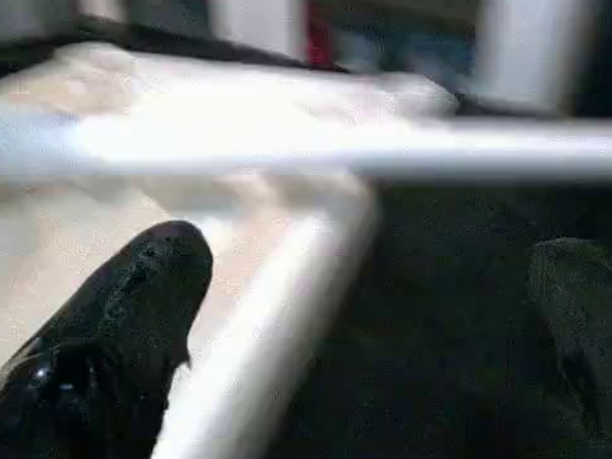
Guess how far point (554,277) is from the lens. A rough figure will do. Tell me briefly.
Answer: Point (554,277) lies at roughly 0.09 metres from the camera.
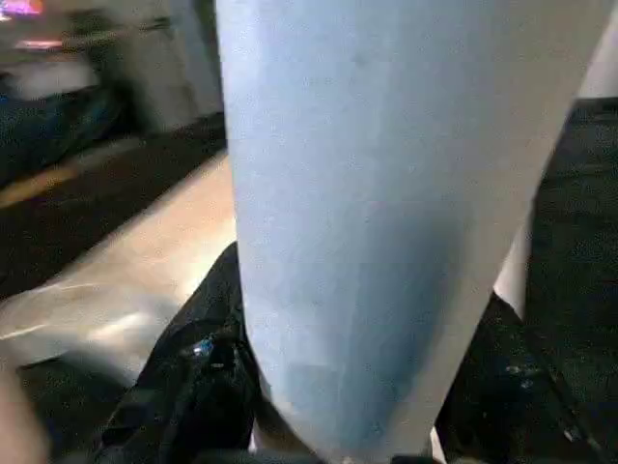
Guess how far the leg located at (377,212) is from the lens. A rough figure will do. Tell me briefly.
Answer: The leg located at (377,212) lies at roughly 0.05 metres from the camera.
